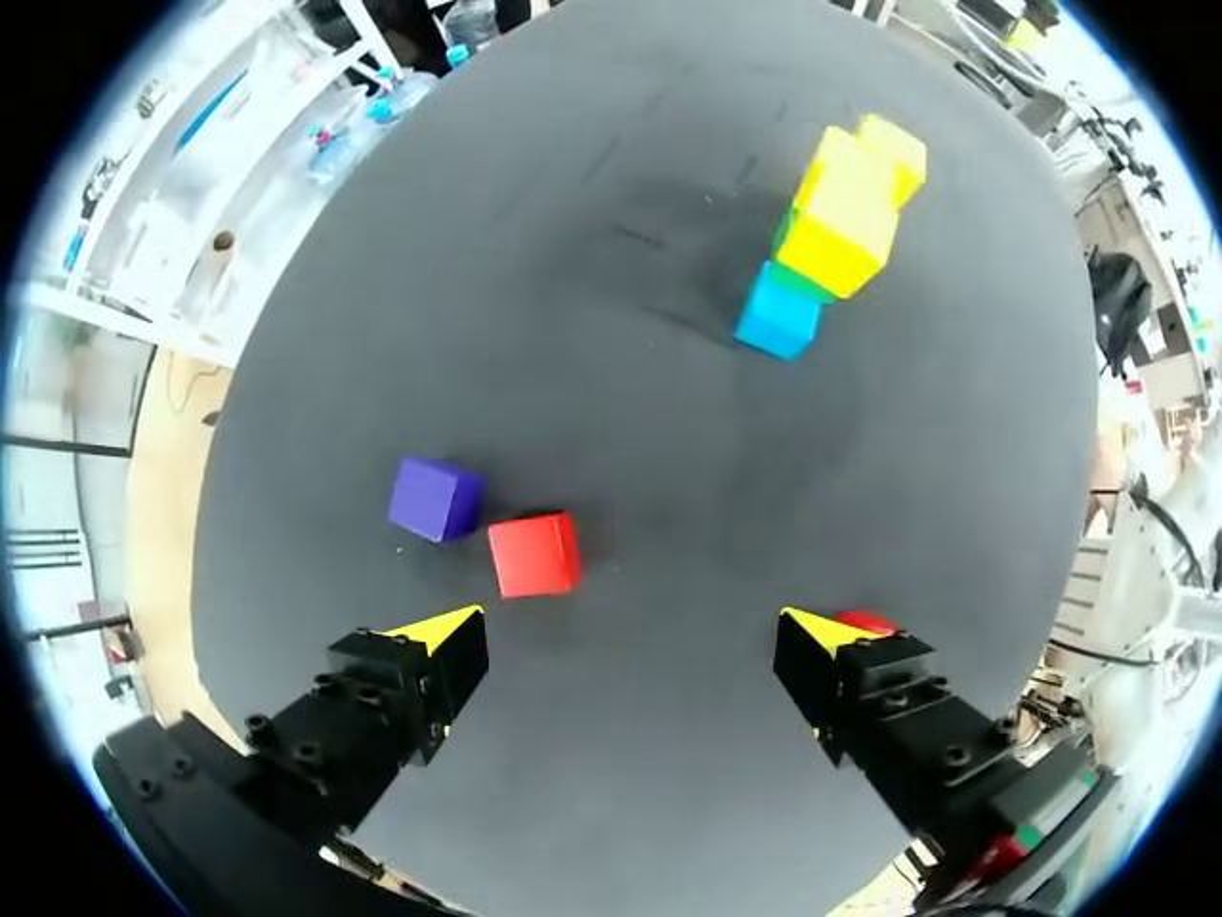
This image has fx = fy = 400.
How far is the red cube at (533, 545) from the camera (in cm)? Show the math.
Real size ≈ 3.2 cm
Edge pixels: (528, 516), (543, 595)
Apparent size = √((543 - 528)² + (595 - 516)²) = 80 px
Distance from the camera = focal length × real size / apparent size = 400 × 3.2 / 80 = 16.0 cm
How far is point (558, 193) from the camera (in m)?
0.193
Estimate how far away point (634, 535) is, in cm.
18.1
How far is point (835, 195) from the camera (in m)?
0.096
